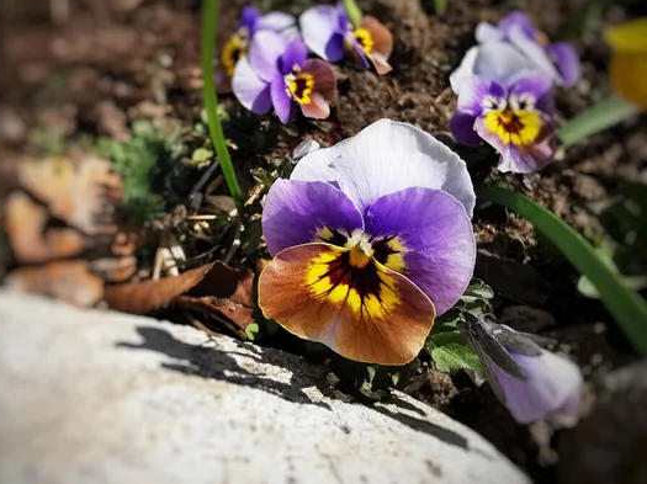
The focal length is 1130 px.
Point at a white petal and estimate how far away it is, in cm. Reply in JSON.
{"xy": [388, 165], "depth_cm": 26.1}
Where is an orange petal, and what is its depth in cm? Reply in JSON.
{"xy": [346, 304], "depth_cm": 26.0}
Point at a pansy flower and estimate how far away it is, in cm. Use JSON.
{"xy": [370, 243], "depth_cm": 26.3}
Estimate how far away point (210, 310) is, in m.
0.306
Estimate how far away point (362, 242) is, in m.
0.262
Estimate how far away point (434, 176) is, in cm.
25.9
